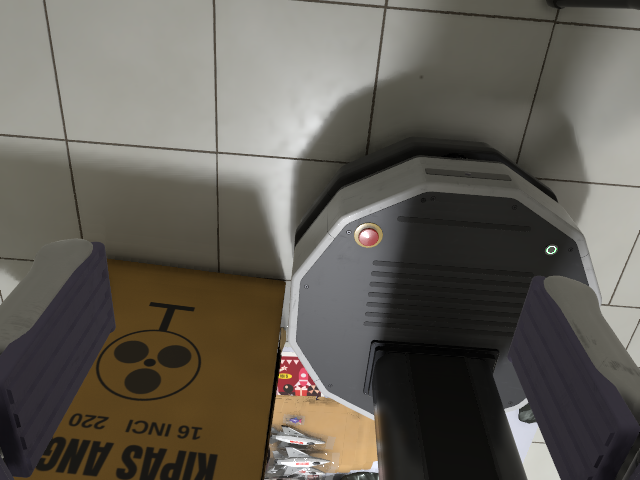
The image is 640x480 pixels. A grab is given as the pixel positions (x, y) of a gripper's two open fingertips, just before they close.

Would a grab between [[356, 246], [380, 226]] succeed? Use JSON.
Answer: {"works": true}

